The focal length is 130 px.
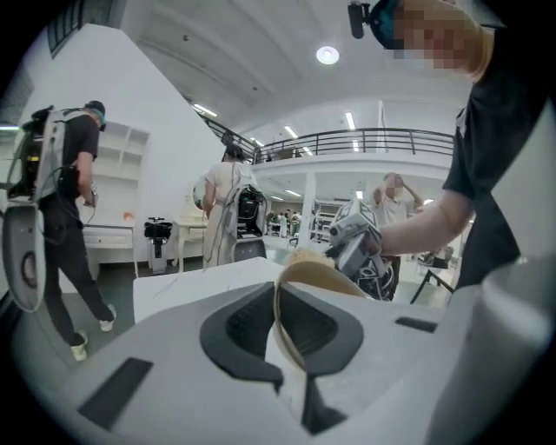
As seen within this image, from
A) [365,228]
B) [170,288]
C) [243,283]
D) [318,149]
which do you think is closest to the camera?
[365,228]

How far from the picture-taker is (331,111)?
388.5 cm

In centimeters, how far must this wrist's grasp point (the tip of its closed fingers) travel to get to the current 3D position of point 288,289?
2.1

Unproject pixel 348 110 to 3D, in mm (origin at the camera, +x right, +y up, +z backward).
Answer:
(2664, 4029, -3623)

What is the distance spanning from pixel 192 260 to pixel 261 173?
146.06 inches

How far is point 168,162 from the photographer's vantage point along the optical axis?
151.0 cm

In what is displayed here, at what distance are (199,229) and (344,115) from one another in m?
5.974

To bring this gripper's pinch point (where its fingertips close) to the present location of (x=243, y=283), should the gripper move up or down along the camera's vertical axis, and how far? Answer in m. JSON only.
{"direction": "down", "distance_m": 0.213}

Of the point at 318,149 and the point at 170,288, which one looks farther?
the point at 318,149

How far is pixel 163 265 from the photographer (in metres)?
1.373

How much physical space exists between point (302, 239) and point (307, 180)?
1703mm

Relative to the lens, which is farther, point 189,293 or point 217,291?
point 217,291

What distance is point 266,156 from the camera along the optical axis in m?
4.976

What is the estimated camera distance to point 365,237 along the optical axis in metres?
0.200

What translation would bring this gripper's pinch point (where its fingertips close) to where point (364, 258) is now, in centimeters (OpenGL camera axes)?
(13.4, -0.9, -7.4)

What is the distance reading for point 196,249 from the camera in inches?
80.79

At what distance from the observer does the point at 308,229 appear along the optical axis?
3.542 m

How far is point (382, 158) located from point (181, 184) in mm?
4120

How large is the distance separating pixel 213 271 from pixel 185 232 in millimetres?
1345

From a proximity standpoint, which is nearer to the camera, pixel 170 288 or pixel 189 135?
pixel 170 288

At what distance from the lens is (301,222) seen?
363.9 centimetres

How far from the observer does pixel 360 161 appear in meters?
2.747

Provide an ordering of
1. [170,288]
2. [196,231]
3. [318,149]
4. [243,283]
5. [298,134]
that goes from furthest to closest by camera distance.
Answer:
[298,134], [318,149], [196,231], [243,283], [170,288]

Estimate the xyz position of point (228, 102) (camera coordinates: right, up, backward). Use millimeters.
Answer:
(-2112, 5164, -4380)

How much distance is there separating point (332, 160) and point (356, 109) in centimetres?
285.8

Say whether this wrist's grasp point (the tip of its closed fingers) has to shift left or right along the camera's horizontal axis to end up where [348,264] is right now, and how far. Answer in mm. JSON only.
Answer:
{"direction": "right", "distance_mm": 94}

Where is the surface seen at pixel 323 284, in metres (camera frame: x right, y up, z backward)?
(0.054, -0.074, -0.137)
